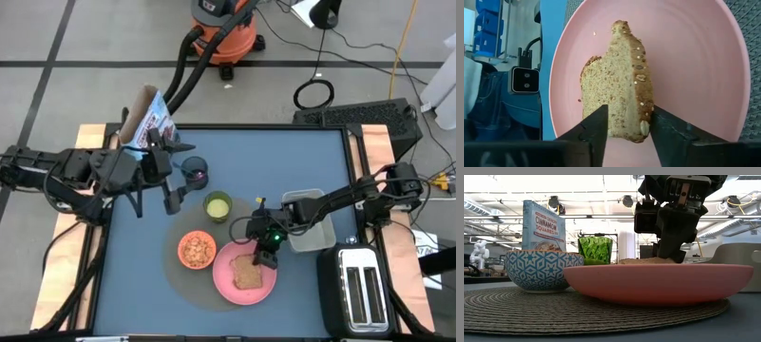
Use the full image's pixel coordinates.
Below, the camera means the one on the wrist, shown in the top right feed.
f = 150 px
Input: Compute the left/right, up/down and forward/back components of the move to the plate seen at (696, 69), in the hand frame. (Unit: m) A rough figure will do.
Output: Estimate: 0.05 m to the right, 0.03 m up and 0.01 m forward.
